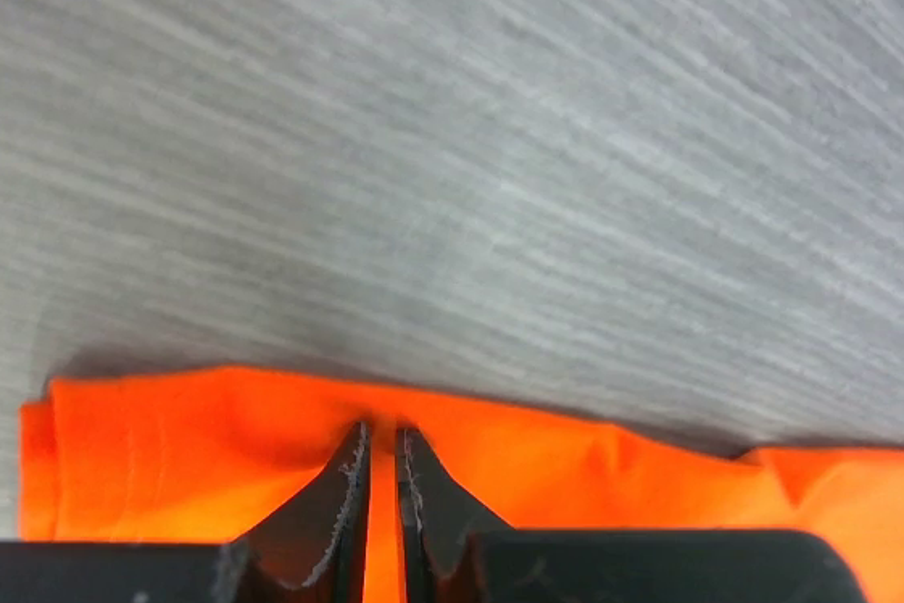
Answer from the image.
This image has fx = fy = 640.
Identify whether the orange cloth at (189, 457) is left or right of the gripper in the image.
left
